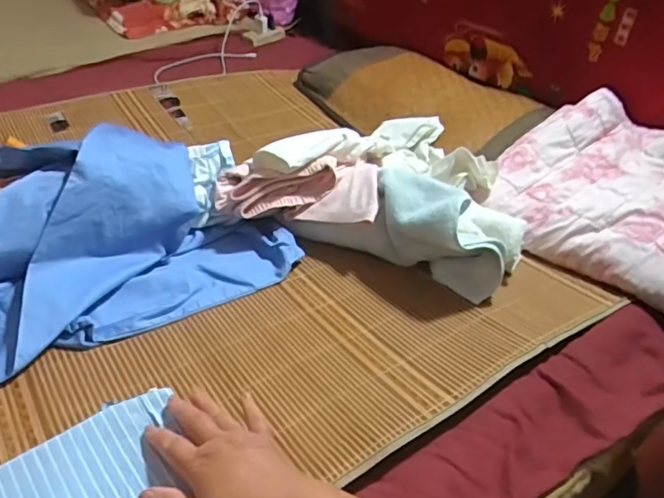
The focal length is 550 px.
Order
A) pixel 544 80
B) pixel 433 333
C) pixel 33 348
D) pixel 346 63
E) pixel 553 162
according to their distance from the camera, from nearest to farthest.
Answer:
pixel 33 348 < pixel 433 333 < pixel 553 162 < pixel 544 80 < pixel 346 63

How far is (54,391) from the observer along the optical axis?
0.57 m

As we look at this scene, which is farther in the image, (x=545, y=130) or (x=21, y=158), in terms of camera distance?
(x=545, y=130)

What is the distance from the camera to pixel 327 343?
2.159 ft

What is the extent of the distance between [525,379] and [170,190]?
1.639 ft

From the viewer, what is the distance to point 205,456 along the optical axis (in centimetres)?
45.3

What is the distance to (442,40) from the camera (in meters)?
1.33

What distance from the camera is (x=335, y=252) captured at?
812 millimetres

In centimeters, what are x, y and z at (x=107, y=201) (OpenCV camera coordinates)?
(-27.8, -5.9, 68.3)

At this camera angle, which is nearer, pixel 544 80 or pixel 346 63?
pixel 544 80

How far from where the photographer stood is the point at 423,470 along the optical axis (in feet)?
1.72

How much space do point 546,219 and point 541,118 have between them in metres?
0.34

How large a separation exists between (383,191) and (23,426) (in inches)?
20.10

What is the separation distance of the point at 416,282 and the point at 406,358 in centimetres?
15.0

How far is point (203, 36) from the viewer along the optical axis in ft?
5.49

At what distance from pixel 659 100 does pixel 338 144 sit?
1.973 ft

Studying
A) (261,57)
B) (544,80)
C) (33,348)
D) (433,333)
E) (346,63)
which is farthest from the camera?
(261,57)

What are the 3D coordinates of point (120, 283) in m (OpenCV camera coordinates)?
(-0.266, 0.044, 0.692)

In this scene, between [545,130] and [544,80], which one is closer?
[545,130]

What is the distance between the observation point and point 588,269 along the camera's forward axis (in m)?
0.77

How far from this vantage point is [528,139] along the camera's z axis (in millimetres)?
949

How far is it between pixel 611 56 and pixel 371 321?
72.4 centimetres

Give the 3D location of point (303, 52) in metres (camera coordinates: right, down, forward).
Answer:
(-0.082, -0.568, 1.598)
